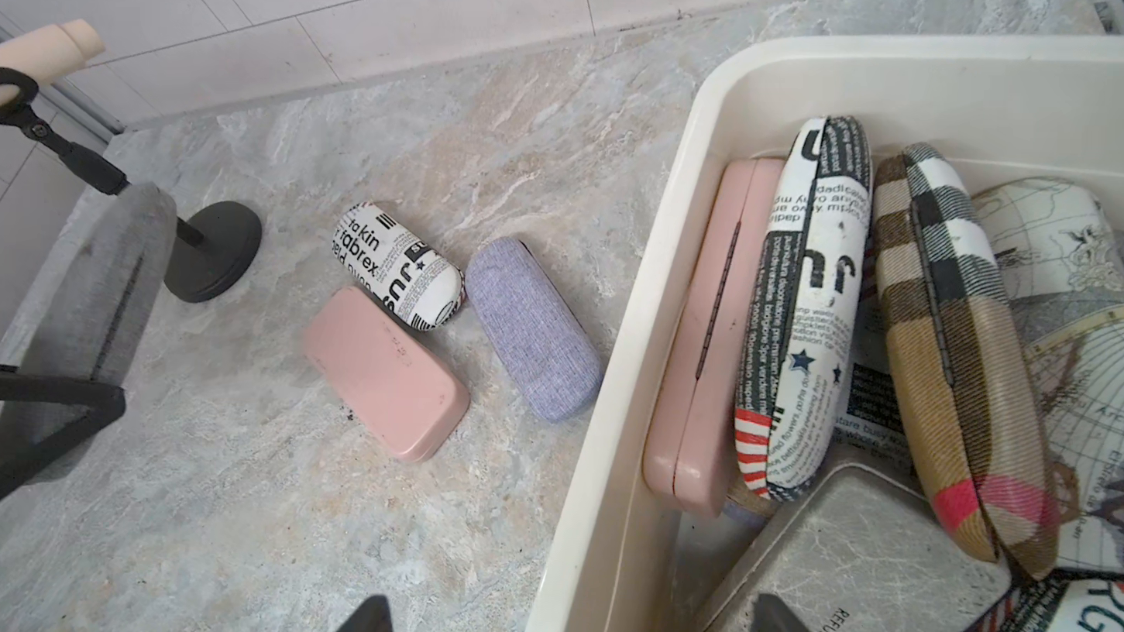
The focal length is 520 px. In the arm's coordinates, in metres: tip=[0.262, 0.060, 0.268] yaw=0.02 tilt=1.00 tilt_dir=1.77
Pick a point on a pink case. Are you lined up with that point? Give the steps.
Pink case: pixel (393, 381)
Going straight down, the gripper lands at: (681, 630)
Offset right in the image: about -0.203 m
Offset up in the image: about 0.157 m
Image right, in the arm's axes = (cos(yaw), sin(yaw)) = (cos(0.02), sin(0.02)) = (1.000, 0.020)
Image up, in the arm's axes = (-sin(yaw), cos(yaw)) = (-0.020, 1.000)
Move = offset right * image right + offset up * image up = -0.203 * (1.000, 0.020) + 0.157 * (-0.020, 1.000) = (-0.206, 0.153) m
Target = tip + move = (0.262, 0.060) + (-0.206, 0.153) = (0.056, 0.213) m
Distance to move = sqrt((-0.206)^2 + 0.153^2) = 0.257 m
Lined up (within 0.02 m)? 0.257 >= 0.02, so no
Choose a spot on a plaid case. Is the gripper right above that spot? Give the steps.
Plaid case: pixel (966, 397)
Going straight down, the gripper lands at: (681, 630)
Offset right in the image: about 0.112 m
Offset up in the image: about 0.061 m
Image right, in the arm's axes = (cos(yaw), sin(yaw)) = (cos(0.02), sin(0.02)) = (1.000, 0.020)
Image up, in the arm's axes = (-sin(yaw), cos(yaw)) = (-0.020, 1.000)
Move = offset right * image right + offset up * image up = 0.112 * (1.000, 0.020) + 0.061 * (-0.020, 1.000) = (0.111, 0.063) m
Target = tip + move = (0.262, 0.060) + (0.111, 0.063) = (0.373, 0.123) m
Distance to move = sqrt(0.111^2 + 0.063^2) = 0.128 m
Lined up (within 0.02 m)? 0.128 >= 0.02, so no
